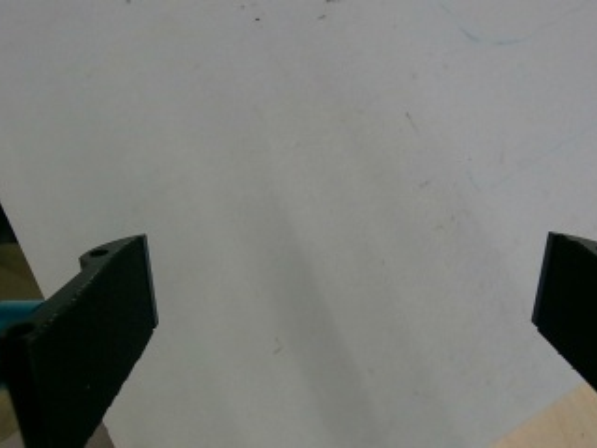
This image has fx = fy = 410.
I'd like to know the distance between the surface at column 306, row 152 and the surface at column 435, row 155. (in metres) Leave out the unit.
Answer: 0.079
The surface at column 435, row 155 or the surface at column 90, row 299, which one's closer?
Answer: surface at column 90, row 299
I want to know how far the surface at column 295, row 32 is from the surface at column 515, row 280. (in metres) Leave out the unit.
Answer: 0.203
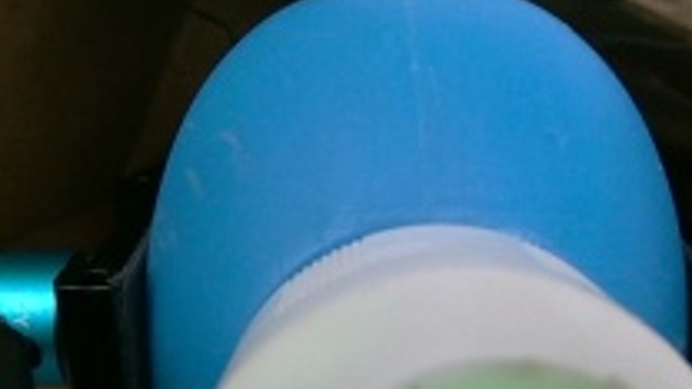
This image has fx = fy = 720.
I'd like to know the distance between the surface at column 148, row 367 and the surface at column 174, row 74. (in metres) Leave out the unit.
Answer: 0.162
The surface at column 148, row 367 or the surface at column 81, row 184, which one's closer?
Answer: surface at column 148, row 367
I want to know how far the surface at column 294, row 204 is from the surface at column 101, row 280. (in metres) Leave out the unit.
Answer: 0.024
